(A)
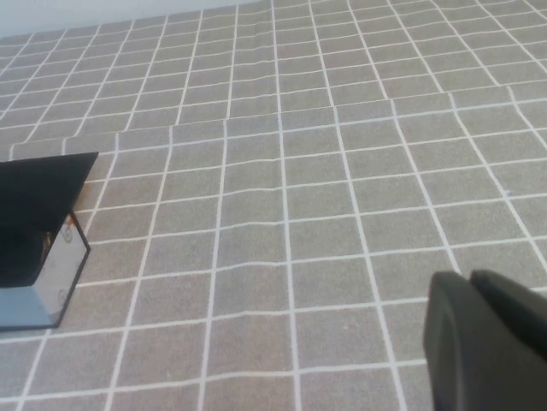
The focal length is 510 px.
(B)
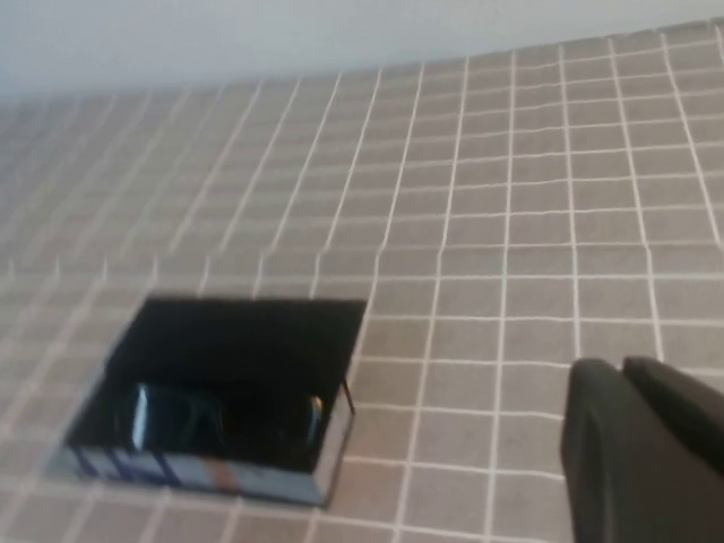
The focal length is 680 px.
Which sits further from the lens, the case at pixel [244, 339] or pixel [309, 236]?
pixel [309, 236]
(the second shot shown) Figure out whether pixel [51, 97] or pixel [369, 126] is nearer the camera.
pixel [369, 126]
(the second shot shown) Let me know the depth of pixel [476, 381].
43.6 centimetres
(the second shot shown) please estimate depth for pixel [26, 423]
48.8 centimetres
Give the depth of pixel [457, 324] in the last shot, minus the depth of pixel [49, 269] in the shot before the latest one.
16.7 centimetres
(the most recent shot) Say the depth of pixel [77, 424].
43.4 centimetres
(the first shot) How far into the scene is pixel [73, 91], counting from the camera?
56.4 centimetres
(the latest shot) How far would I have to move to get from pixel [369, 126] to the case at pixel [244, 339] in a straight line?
31.4 centimetres
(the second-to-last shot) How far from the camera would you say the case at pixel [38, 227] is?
32.2 centimetres
